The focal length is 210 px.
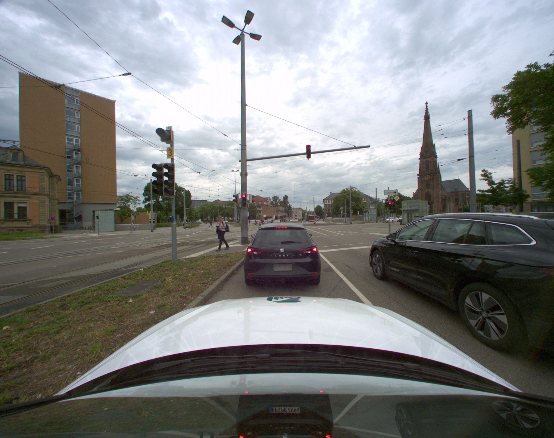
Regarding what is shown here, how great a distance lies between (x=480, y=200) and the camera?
2065 cm

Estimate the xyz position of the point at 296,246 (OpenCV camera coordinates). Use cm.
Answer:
(33, 60, 435)

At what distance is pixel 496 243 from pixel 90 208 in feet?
260

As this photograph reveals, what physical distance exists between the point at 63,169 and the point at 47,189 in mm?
24816

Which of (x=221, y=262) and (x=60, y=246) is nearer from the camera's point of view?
(x=221, y=262)

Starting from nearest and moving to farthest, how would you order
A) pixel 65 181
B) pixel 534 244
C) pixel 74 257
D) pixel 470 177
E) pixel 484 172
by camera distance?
pixel 534 244
pixel 74 257
pixel 470 177
pixel 484 172
pixel 65 181

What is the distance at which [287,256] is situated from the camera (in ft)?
14.1

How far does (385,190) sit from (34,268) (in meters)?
23.0

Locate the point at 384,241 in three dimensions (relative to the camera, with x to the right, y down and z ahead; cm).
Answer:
(245, 57, 492)

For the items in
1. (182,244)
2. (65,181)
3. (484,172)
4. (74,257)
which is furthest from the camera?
(65,181)

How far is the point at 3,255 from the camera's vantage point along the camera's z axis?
11.6 metres

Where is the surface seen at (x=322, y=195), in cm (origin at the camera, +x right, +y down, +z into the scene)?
(731, -382, 3604)

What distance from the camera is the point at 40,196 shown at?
33.3 meters

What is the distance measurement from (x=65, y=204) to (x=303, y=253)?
76569mm

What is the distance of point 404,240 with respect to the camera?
14.3 feet

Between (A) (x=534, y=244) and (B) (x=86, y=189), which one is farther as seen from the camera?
(B) (x=86, y=189)

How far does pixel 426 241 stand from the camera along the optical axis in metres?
3.62

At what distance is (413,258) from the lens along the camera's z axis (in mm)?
3822

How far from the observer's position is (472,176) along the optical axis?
17.3 metres

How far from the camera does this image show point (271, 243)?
4452mm

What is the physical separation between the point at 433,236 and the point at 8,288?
985 centimetres

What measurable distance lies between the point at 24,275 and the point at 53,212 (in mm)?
47593

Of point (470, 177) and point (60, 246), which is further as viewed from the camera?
point (470, 177)
